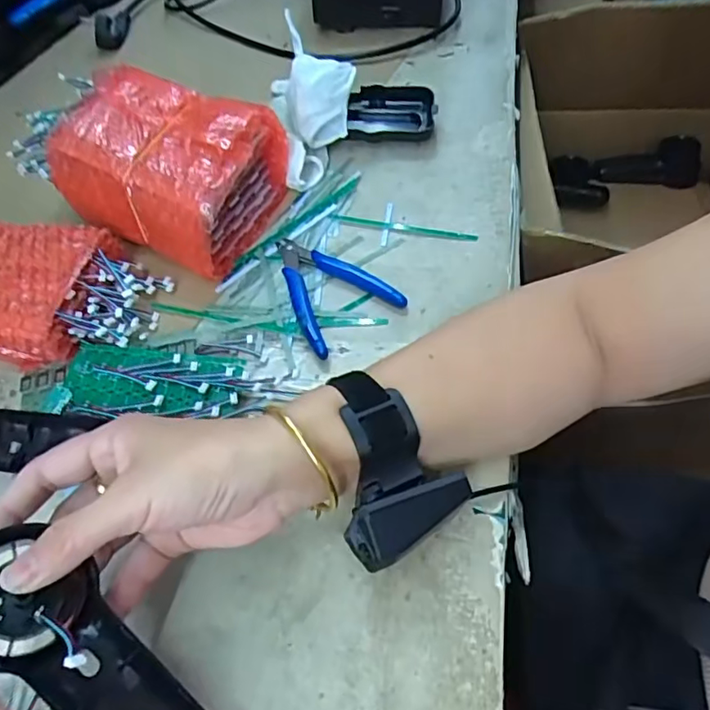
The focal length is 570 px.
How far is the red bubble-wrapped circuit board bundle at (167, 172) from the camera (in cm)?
46.3
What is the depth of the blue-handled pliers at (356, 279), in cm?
44.0
